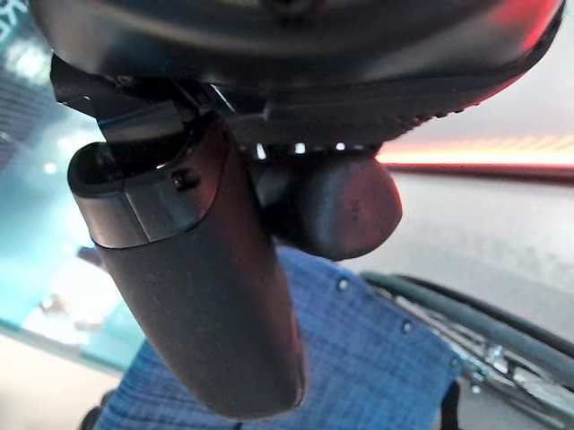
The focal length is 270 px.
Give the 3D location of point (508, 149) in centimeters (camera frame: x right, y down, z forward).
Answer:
(63.2, -20.5, 75.9)

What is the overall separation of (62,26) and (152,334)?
0.234ft

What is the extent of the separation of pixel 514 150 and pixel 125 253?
985 mm

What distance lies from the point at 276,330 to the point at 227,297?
2.1 cm

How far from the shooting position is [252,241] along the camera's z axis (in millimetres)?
73

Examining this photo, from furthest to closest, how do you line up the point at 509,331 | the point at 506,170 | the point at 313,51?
the point at 506,170 > the point at 509,331 > the point at 313,51

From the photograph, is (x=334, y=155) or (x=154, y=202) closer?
(x=154, y=202)

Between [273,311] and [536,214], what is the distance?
0.908 meters

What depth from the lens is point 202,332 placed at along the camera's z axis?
7.4 cm

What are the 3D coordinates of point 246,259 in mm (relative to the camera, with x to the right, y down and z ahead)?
(-11, 10, 72)

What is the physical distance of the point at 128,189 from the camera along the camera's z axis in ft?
0.188

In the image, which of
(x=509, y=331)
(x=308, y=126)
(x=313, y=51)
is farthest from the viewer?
(x=509, y=331)

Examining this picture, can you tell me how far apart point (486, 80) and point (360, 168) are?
3.6 cm

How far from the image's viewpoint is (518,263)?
67.4 centimetres

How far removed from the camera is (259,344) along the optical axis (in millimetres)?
79

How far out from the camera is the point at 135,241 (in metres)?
0.062

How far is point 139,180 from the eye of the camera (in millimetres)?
57

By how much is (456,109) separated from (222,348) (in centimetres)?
8.7

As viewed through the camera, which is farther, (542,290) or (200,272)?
(542,290)

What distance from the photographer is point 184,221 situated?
0.201 feet

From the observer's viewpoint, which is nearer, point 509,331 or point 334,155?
point 334,155

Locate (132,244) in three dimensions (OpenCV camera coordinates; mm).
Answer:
(-36, 5, 63)

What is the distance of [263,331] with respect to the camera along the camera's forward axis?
7.8 centimetres
